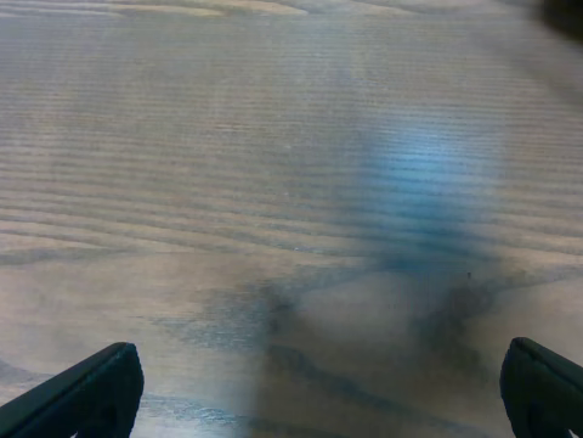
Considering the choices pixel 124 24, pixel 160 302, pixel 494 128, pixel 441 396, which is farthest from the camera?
pixel 124 24

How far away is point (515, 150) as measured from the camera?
0.213 meters

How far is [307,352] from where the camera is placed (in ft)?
0.589

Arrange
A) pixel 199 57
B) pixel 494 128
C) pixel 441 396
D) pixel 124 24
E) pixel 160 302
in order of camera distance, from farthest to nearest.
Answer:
pixel 124 24 → pixel 199 57 → pixel 494 128 → pixel 160 302 → pixel 441 396

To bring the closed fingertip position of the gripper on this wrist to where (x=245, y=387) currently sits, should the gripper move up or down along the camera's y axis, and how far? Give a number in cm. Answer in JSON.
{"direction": "down", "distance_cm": 4.1}

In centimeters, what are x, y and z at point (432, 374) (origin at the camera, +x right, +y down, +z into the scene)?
(6.3, 6.8, 17.0)

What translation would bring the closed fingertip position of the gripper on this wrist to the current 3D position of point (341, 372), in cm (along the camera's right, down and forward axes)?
(1.8, 3.5, 7.9)

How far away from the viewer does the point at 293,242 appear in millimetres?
203

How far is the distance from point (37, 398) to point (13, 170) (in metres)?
0.217

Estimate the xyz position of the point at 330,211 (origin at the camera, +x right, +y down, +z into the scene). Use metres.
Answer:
(0.021, -0.004, 0.208)

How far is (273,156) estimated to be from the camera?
0.227m

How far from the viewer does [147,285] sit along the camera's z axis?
0.201 m

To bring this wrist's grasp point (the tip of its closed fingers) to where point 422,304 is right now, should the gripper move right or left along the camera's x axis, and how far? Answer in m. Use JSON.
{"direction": "right", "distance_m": 0.057}

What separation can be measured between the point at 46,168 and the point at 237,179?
0.377ft

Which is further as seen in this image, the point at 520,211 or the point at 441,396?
the point at 520,211

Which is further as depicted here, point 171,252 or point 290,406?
point 171,252

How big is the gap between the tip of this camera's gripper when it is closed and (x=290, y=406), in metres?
0.089

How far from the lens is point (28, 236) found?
220mm

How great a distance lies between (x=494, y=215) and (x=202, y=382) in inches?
6.47

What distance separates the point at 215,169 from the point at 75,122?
0.100 m

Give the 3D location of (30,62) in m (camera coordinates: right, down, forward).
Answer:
(-0.178, -0.107, 0.279)

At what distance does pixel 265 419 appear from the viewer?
6.69 inches

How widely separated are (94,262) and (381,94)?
188mm

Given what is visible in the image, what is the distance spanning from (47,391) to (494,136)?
0.753 ft

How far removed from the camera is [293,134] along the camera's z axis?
9.13 inches

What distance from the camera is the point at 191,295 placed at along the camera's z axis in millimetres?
197

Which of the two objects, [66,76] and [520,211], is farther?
[66,76]
